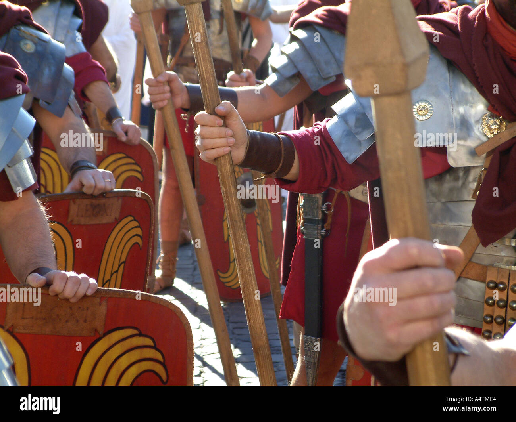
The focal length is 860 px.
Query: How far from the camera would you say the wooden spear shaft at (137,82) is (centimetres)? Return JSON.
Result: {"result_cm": 322.1}
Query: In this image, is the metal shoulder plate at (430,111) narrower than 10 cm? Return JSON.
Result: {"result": false}
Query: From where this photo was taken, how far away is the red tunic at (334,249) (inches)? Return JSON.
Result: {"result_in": 73.0}
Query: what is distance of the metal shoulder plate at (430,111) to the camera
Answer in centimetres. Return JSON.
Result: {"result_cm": 160.4}
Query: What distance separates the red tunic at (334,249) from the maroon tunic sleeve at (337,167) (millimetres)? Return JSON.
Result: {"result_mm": 274}
